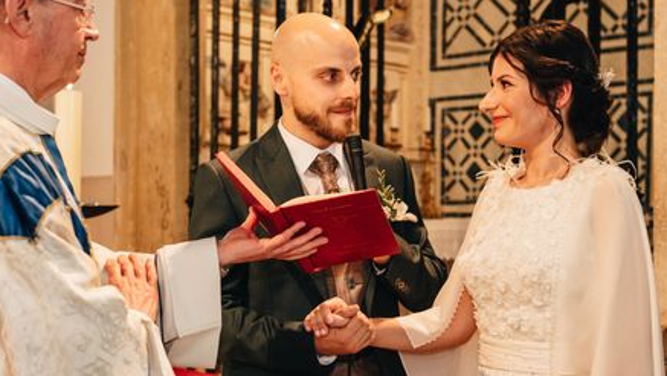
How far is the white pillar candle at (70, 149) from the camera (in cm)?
325.4
